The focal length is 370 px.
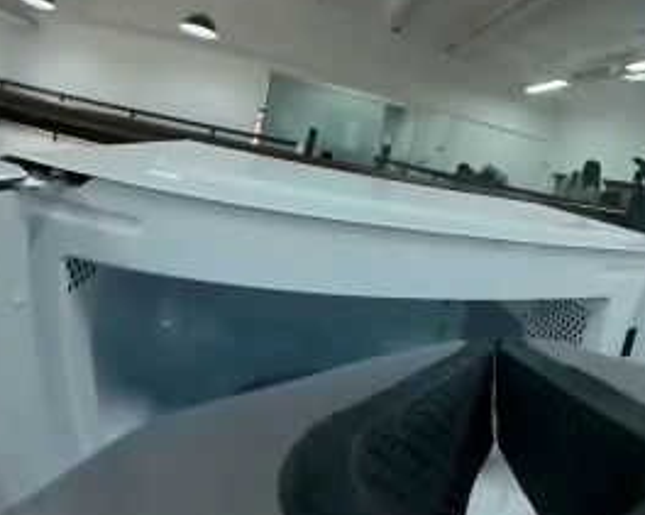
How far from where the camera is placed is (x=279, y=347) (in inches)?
17.37

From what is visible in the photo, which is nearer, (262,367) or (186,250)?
(186,250)

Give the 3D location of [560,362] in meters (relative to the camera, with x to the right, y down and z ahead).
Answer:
(0.057, 0.031, 0.083)

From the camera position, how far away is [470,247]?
0.162 m

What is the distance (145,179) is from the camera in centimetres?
14.5

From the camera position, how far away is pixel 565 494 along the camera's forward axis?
0.071 m

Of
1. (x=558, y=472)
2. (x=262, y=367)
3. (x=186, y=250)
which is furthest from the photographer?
(x=262, y=367)

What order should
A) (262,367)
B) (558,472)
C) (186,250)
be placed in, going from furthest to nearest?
(262,367) > (186,250) > (558,472)

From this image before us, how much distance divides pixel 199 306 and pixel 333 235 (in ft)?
0.996

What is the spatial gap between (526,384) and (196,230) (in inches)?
4.90

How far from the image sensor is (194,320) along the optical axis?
420 mm

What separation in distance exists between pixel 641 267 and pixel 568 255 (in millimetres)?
70

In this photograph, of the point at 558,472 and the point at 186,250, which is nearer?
the point at 558,472

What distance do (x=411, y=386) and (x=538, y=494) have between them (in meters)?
0.046

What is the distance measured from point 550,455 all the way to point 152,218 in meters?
0.149

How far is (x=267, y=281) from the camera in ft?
0.522

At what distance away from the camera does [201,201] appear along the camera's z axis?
148 mm

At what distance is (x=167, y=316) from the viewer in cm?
39.0

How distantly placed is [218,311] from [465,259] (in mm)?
324

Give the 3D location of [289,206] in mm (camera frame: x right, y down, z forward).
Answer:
(-13, -19, 151)

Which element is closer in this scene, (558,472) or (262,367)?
(558,472)

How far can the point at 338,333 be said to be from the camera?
44.5 centimetres

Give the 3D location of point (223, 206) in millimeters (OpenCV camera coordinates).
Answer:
(-38, -18, 149)
